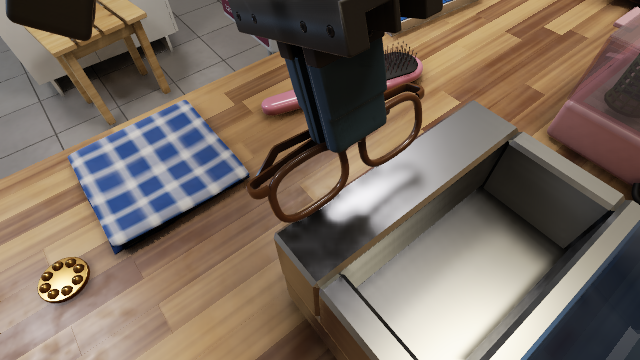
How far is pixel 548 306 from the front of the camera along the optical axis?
206mm

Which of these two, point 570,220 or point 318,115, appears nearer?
point 318,115

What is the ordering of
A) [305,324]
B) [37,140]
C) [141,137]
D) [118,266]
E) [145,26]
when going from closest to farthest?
[305,324] < [118,266] < [141,137] < [37,140] < [145,26]

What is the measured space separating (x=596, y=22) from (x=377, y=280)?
0.602 metres

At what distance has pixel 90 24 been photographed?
12.8 cm

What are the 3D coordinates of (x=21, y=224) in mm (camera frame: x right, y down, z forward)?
(-311, 46, 378)

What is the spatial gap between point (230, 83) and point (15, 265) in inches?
12.51

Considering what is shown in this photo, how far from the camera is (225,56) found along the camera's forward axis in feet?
6.744

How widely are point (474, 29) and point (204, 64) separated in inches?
68.35

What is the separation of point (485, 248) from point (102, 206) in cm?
37.2

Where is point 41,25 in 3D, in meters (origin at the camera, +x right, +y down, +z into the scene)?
(-0.094, -0.052, 0.122)

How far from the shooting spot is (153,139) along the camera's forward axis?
43.5cm

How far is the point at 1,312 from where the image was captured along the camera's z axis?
1.062 ft

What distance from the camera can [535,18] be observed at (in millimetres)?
594

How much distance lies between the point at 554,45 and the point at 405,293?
492mm

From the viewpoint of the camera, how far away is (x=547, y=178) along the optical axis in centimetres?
27.2

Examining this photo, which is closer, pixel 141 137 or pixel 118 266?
pixel 118 266

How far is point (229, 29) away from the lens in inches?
87.40

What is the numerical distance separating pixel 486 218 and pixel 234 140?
292 mm

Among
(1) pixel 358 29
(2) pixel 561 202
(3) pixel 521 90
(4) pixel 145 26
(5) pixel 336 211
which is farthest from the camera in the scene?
(4) pixel 145 26

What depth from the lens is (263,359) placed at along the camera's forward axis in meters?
0.297

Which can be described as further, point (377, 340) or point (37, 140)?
point (37, 140)

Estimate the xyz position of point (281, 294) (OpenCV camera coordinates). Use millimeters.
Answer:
(-35, 104, 329)
